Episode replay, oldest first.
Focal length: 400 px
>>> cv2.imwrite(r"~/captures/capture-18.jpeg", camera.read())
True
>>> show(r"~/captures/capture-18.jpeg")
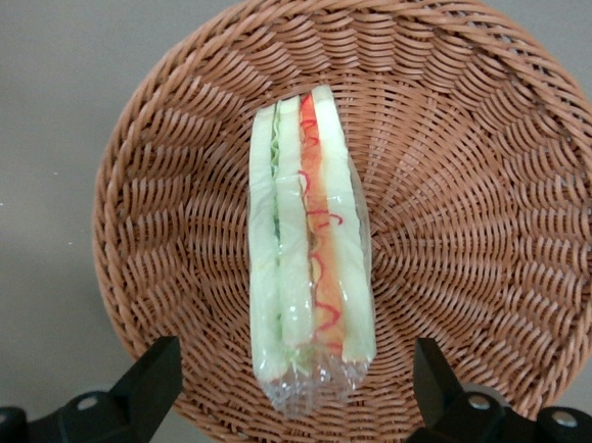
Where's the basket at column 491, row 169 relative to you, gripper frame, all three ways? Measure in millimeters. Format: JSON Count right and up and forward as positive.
{"right_mm": 113, "up_mm": 67, "forward_mm": 93}
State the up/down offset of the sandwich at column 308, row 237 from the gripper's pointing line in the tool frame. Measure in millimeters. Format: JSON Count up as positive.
{"up_mm": 42}
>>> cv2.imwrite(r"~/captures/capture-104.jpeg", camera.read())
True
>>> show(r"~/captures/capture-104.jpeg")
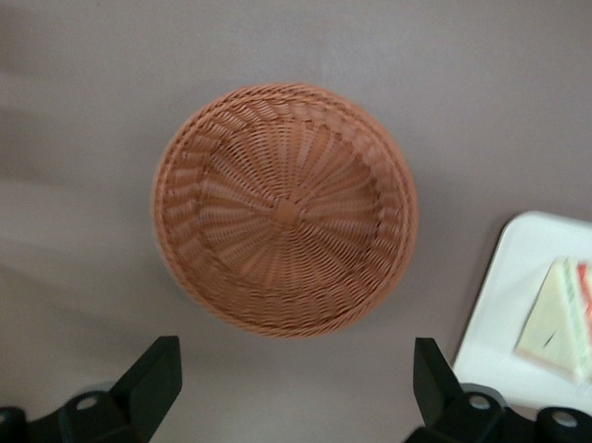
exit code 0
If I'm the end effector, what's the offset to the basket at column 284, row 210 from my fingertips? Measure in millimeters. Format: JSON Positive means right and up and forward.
{"right_mm": -40, "up_mm": 7, "forward_mm": 317}
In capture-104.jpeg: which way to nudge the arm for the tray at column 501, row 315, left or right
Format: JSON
{"answer": "right"}
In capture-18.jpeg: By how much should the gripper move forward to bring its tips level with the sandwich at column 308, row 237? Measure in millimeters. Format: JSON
{"answer_mm": 12}
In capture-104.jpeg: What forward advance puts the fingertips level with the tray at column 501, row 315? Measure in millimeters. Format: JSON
{"answer_mm": 344}
